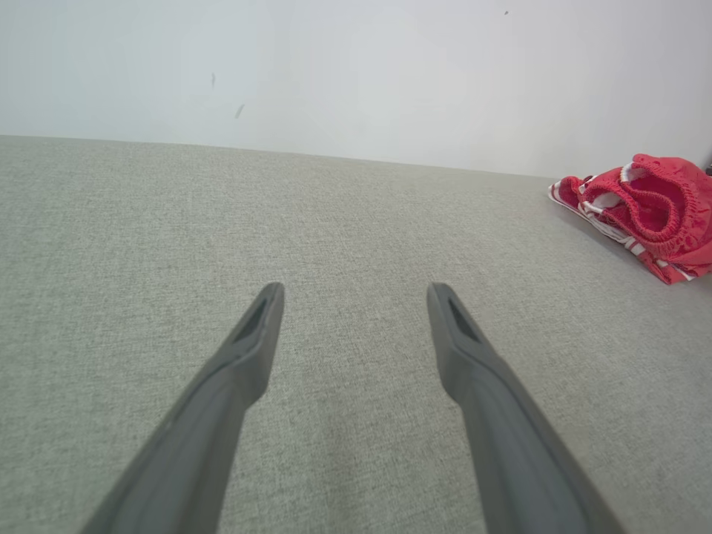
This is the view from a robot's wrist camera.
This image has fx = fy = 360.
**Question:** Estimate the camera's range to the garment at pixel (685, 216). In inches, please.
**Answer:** 12.4 inches

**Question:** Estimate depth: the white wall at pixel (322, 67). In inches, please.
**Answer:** 18.6 inches

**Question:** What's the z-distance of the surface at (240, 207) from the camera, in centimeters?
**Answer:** 26.1 centimeters

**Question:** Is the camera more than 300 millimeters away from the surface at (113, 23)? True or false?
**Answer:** true

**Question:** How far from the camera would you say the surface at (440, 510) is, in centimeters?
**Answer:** 13.8 centimeters

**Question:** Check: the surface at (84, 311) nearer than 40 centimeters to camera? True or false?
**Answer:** true

